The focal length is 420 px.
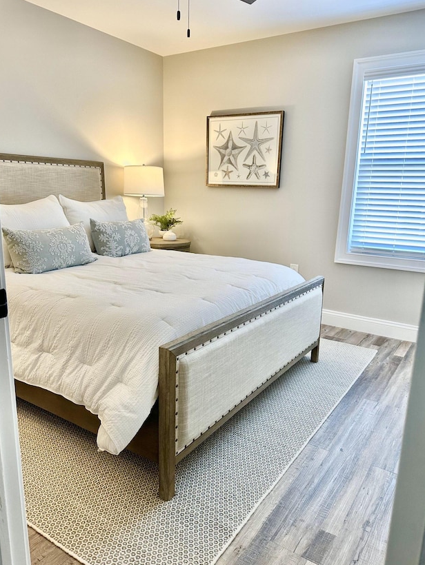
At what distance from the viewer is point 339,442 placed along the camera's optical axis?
7.23 ft

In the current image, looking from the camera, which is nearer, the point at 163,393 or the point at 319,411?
the point at 163,393

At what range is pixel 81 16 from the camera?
3.58 meters

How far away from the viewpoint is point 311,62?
12.3 ft

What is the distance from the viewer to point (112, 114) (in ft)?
13.7

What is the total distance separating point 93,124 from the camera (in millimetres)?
4000

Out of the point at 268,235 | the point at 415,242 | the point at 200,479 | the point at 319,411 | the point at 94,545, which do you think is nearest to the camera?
the point at 94,545

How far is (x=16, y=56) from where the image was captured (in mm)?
3282

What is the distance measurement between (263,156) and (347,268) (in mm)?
1376

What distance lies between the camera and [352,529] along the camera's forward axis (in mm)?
1627

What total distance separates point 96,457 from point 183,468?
0.42 metres

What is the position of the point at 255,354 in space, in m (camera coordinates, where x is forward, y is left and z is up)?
(2.24, -0.23, -0.39)

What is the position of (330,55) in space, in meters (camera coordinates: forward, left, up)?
(3.66, -1.04, 2.01)

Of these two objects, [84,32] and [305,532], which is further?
[84,32]

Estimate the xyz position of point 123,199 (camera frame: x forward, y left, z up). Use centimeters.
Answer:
(448, 96, 90)

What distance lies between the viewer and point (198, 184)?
15.3 feet

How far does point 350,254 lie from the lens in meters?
3.82

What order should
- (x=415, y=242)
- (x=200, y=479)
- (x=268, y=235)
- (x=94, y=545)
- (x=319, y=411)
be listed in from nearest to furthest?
(x=94, y=545) < (x=200, y=479) < (x=319, y=411) < (x=415, y=242) < (x=268, y=235)

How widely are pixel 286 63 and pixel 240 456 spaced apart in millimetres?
3484

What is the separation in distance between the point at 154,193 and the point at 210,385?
2794 millimetres

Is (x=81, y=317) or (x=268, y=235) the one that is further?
(x=268, y=235)

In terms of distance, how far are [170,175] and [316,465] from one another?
3.72m

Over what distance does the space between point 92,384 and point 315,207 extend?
285 centimetres
